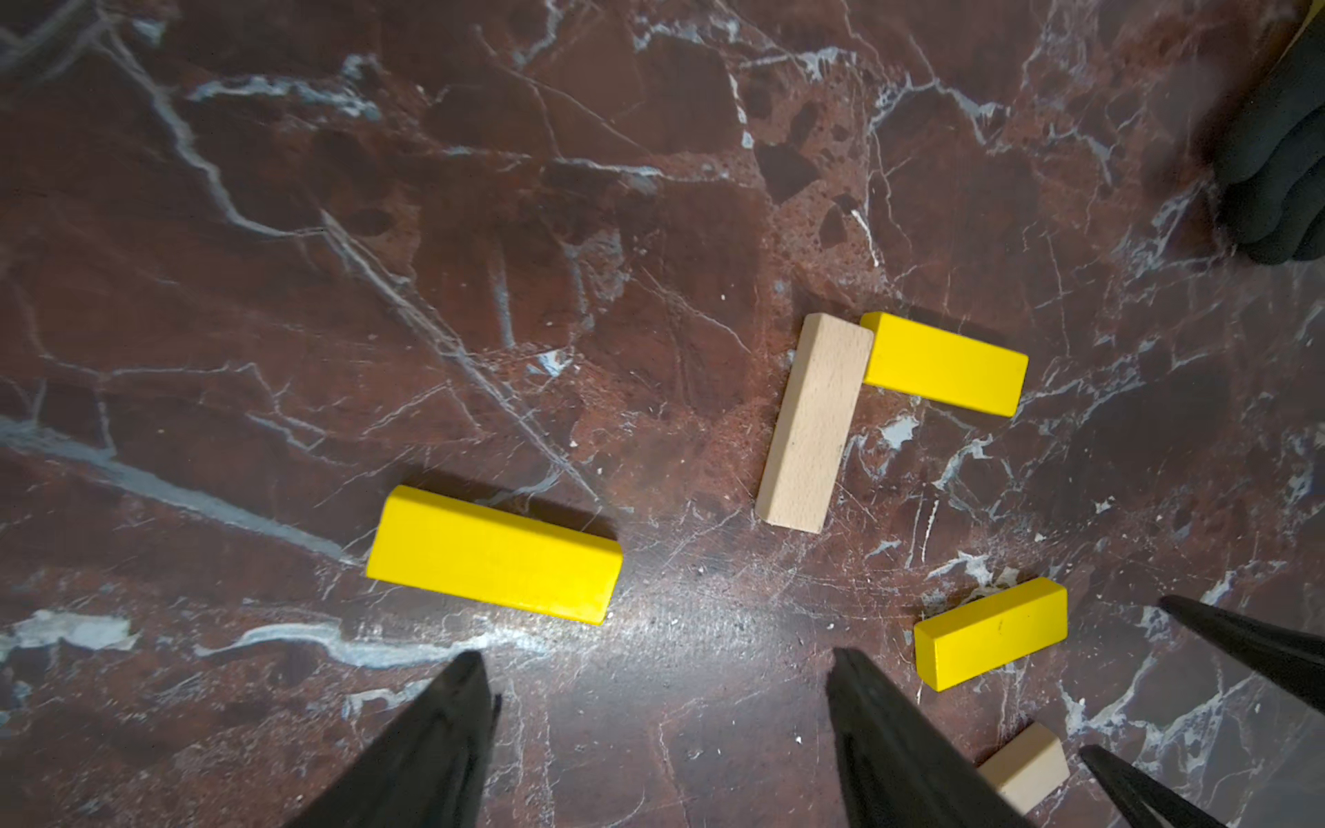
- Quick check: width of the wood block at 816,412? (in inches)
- 1.3 inches
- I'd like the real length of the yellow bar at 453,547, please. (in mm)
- 89 millimeters
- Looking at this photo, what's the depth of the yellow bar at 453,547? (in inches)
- 6.8 inches
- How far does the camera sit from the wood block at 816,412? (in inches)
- 8.1 inches
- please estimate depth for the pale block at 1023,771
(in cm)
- 26.7 centimeters
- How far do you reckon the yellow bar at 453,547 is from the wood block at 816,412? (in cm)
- 15.7 centimeters
